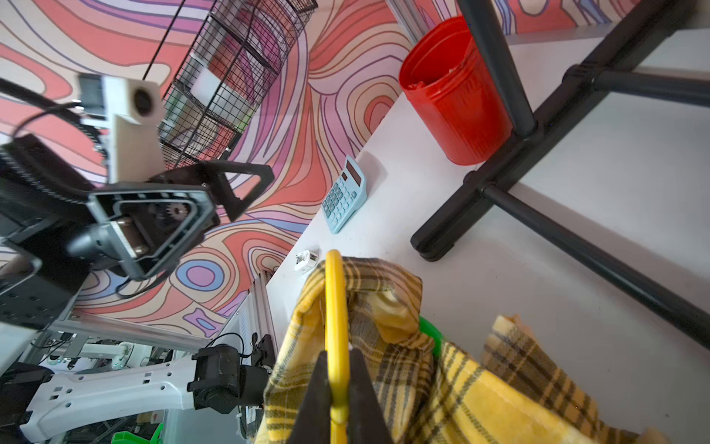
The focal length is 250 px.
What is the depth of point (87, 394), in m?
0.358
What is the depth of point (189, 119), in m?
0.505
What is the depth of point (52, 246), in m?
0.228
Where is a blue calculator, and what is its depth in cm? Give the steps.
Pixel: (346, 198)
Endpoints: (329, 228), (360, 169)
Size in the image = √((360 - 329)² + (228 - 169)²) = 67 px
Real size ≈ 14.1 cm
Distance = focal length × real size / size in the image = 250 × 14.1 / 67 = 52.6 cm
